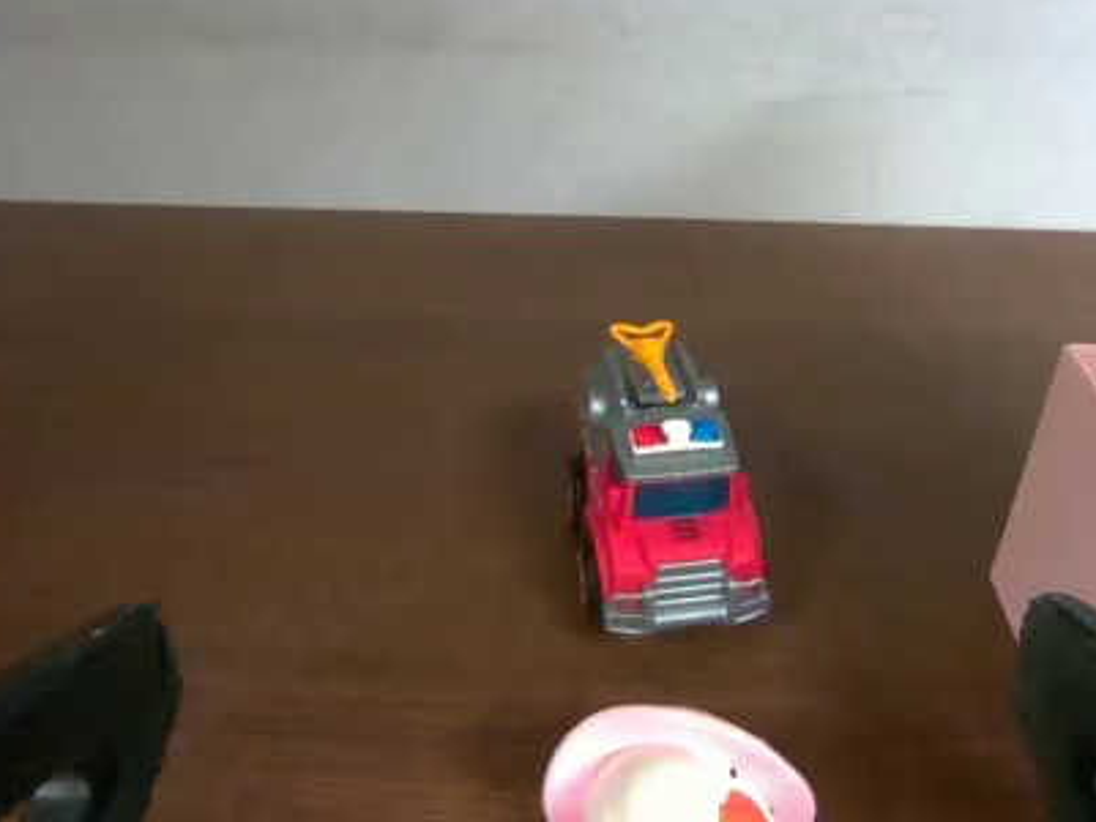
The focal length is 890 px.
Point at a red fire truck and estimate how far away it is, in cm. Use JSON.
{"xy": [662, 517], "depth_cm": 29.8}
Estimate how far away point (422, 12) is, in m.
0.569
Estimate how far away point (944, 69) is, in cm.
56.1
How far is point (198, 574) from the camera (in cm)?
32.8
